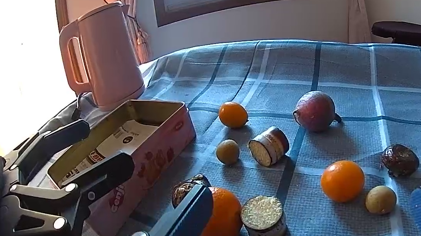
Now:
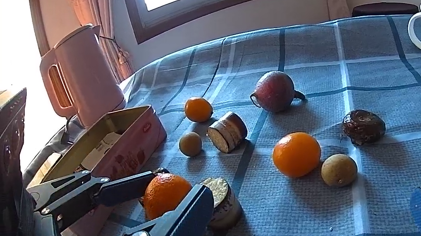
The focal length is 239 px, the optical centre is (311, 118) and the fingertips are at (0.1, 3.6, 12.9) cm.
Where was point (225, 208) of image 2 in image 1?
[277, 227]
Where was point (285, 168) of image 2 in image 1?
[332, 193]
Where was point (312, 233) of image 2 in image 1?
out of view
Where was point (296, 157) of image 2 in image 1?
[343, 184]
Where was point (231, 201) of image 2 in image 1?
[283, 220]
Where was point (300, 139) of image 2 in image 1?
[348, 167]
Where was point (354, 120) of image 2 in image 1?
[395, 155]
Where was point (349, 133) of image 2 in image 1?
[389, 166]
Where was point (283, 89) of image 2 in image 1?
[327, 112]
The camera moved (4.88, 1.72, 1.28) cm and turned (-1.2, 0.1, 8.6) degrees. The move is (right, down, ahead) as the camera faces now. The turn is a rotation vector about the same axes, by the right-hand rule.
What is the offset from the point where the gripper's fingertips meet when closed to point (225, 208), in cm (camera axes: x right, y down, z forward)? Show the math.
Same point in image 1: (277, 227)
Lens distortion: too large to triangulate
Estimated depth ≈ 15.3 cm
Right of the camera ≈ -6.1 cm
Down from the camera ≈ 6.4 cm
From the fingertips = (right, down, depth) - fingertips = (-6.1, 6.4, 15.3) - (0.1, 3.6, 12.9) = (-6.2, 2.8, 2.4) cm
Between the fingers? no
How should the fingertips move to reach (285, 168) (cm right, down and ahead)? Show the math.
Same point in image 1: (332, 193)
Lens distortion: small
Corrected for the turn = (332, 193) rotated by (1.2, -0.1, -8.6) degrees = (342, 184)
Shift in x = 342 - 285 = 57 px
Pixels from centre = 342 - 311 = 31 px
Depth = (focal length * move right - pixels from centre * move ahead) / shift = (239 * 4.88 - 31 * 1.28) / 57 = (1166.32 - 39.68) / 57 = 1126.64 / 57 = 19.8 cm
Right of the camera = (x - centre x) * depth / focal length = (285 - 311) * 19.8 / 239 = -2.2 cm
Down from the camera = (y - centre y) * depth / focal length = (168 - 118) * 19.8 / 239 = 4.1 cm
From the fingertips = (right, down, depth) - fingertips = (-2.2, 4.1, 19.8) - (0.1, 3.6, 12.9) = (-2.3, 0.5, 6.9) cm
Between the fingers? no
